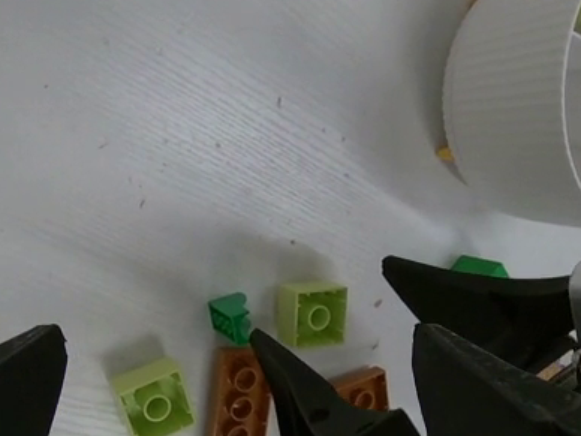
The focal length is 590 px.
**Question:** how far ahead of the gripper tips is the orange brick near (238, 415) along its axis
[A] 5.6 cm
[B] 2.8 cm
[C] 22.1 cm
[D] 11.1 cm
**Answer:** [A]

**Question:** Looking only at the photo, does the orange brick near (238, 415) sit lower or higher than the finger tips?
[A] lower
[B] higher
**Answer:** [A]

